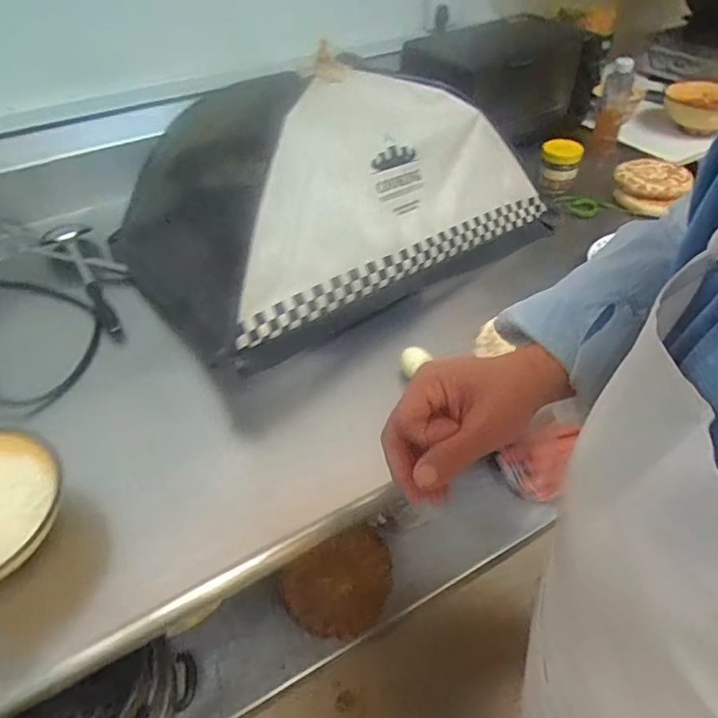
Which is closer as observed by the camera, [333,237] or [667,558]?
[667,558]

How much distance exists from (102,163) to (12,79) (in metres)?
0.166

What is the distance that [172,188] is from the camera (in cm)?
86.4

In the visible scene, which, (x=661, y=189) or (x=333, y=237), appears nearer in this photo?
(x=333, y=237)

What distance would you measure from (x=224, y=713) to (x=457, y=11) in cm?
162.1

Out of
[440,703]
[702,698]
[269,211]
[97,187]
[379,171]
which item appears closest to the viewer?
[702,698]

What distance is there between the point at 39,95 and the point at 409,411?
931mm

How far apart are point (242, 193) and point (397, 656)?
1.019 meters

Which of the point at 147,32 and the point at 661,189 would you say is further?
the point at 661,189

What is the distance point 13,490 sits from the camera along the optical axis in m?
0.569

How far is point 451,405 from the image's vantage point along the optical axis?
0.341 metres

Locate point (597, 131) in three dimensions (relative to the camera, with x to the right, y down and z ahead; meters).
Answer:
(0.509, -0.487, 1.151)

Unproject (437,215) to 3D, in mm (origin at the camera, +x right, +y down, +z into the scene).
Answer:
(121, -220, 827)

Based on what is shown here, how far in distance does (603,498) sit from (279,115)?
0.818 m

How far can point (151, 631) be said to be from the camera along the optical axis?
528 millimetres

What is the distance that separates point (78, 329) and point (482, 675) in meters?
1.076

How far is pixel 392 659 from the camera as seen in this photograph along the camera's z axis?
1.184 meters

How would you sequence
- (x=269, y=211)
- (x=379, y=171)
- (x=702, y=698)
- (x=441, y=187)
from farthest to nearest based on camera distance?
1. (x=441, y=187)
2. (x=379, y=171)
3. (x=269, y=211)
4. (x=702, y=698)

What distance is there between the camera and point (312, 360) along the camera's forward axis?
2.459 feet

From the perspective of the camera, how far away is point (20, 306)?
842 millimetres

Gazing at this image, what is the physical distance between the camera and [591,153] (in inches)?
46.09

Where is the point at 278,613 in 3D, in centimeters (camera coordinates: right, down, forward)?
(-16.2, 51.2, 108.4)

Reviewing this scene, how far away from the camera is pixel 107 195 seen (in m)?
0.990
